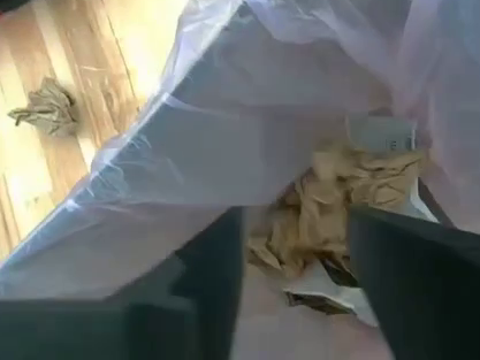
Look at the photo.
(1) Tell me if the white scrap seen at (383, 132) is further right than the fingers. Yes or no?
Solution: yes
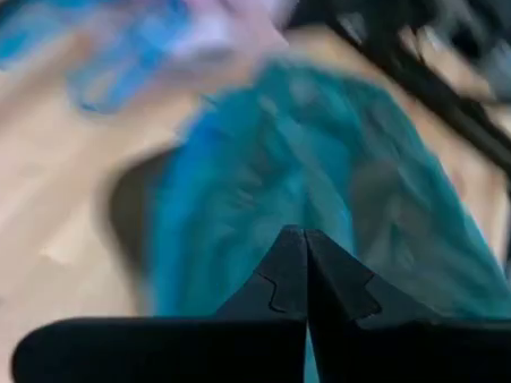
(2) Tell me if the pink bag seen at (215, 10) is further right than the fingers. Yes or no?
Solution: no
